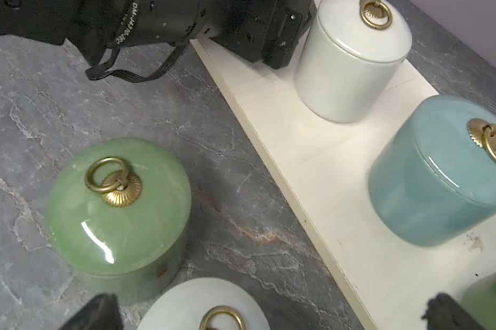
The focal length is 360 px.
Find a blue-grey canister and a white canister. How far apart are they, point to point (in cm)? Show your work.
Blue-grey canister: at (447, 175), depth ≈ 20.2 cm
White canister: at (355, 52), depth ≈ 25.0 cm
Difference across the image ≈ 8.4 cm
Depth difference = 25.0 − 20.2 = 4.8 cm
Total distance = √(difference across the image² + depth difference²) = √(8.4² + 4.8²) = 9.7 cm
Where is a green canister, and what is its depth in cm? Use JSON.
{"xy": [118, 206], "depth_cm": 19.6}
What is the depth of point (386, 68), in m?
0.26
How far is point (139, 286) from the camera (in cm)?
21.7
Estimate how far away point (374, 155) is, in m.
0.30
